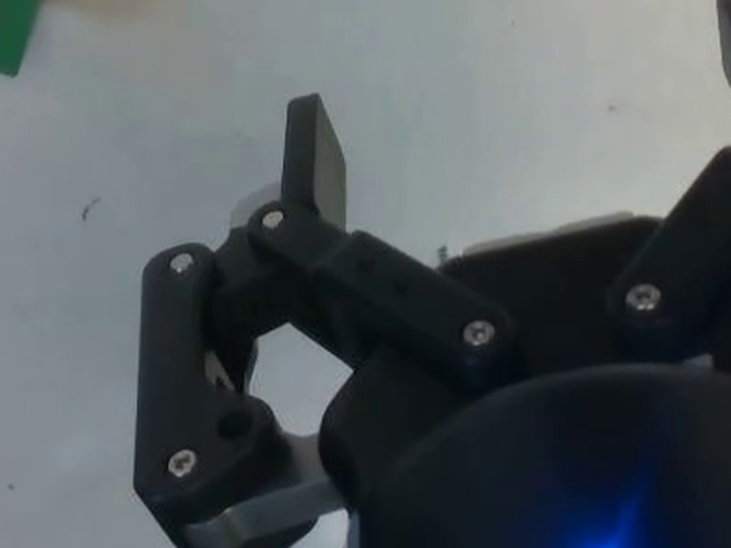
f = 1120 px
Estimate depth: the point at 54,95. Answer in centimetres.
44.6 centimetres
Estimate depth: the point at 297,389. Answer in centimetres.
57.4 centimetres
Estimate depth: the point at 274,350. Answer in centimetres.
55.3 centimetres
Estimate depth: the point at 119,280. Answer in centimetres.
51.9 centimetres
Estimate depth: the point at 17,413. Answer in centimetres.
58.5 centimetres
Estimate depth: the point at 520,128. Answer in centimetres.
46.0 centimetres
